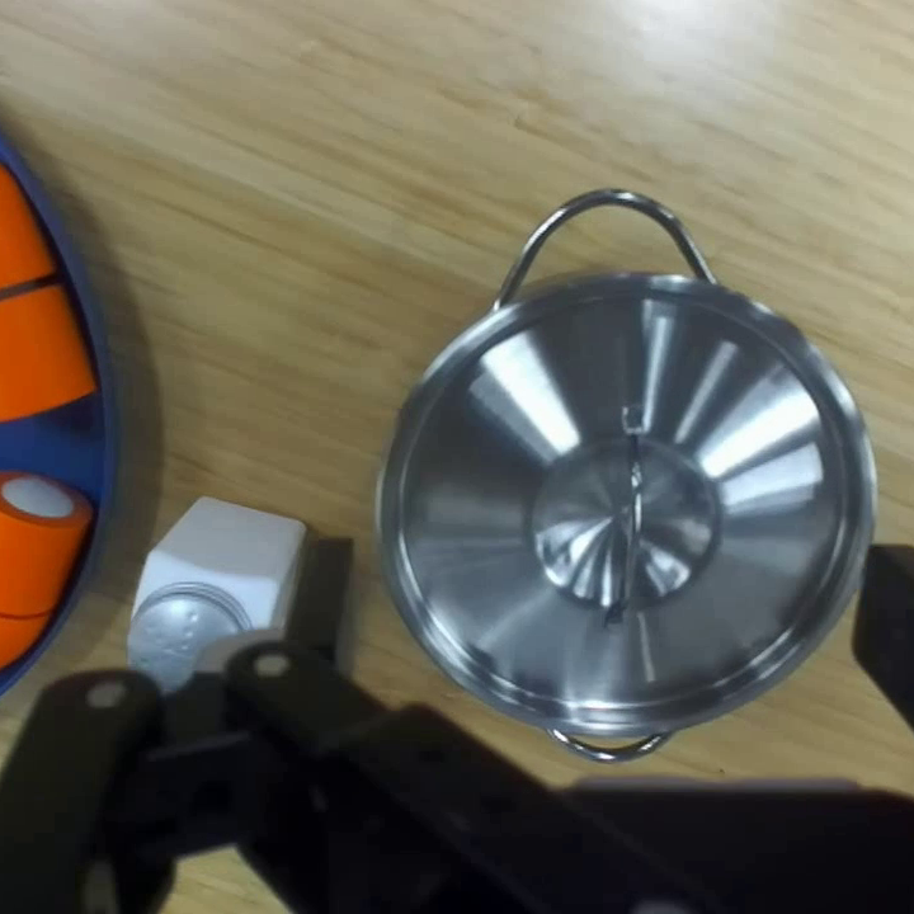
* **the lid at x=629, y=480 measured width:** 11.8 centimeters
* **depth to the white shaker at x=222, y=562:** 24.3 centimeters
